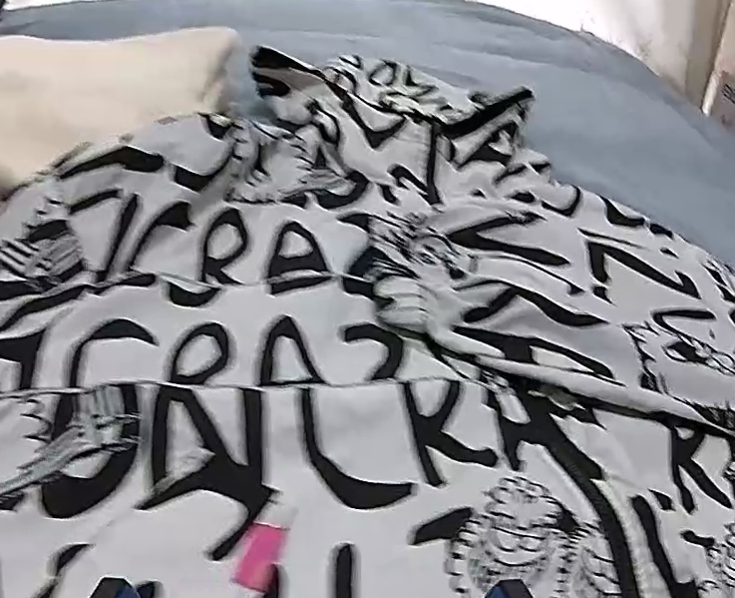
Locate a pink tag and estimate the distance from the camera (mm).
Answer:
[259,555], 253 mm

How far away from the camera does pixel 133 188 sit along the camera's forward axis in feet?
1.427

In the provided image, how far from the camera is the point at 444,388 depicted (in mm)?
352

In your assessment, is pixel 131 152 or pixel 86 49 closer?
pixel 131 152

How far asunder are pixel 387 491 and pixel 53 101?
1.409 ft

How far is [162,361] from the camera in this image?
0.345 meters

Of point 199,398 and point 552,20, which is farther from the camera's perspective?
point 552,20

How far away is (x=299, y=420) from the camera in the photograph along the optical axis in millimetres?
326

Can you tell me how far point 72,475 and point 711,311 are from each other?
505mm

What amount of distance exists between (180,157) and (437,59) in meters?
0.577

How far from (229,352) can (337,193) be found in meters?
0.219

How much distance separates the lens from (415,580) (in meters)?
0.242

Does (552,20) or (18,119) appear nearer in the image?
(18,119)

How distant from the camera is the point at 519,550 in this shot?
0.253 m

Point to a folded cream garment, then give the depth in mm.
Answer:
(69, 108), 468 mm

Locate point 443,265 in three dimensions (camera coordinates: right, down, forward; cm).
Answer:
(5.6, -2.6, 45.6)

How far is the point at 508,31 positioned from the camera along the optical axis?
112.7 centimetres

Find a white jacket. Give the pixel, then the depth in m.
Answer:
[286, 376], 0.354 m

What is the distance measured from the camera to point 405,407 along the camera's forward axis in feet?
1.121

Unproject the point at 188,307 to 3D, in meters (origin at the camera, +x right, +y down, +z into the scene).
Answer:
(-0.117, 0.004, 0.395)

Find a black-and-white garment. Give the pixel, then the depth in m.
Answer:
(673,331), 0.452 m
